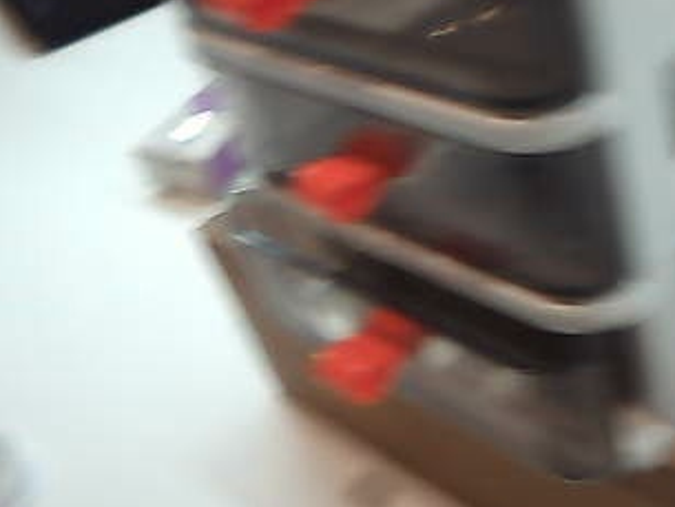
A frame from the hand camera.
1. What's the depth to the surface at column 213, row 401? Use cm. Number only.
44.9
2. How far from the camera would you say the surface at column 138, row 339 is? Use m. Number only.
0.499
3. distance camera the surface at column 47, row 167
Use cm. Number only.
65.8
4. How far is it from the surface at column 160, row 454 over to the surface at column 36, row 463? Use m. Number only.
0.058
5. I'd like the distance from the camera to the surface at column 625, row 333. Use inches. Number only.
8.9
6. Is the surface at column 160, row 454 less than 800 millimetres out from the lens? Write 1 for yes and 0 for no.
1
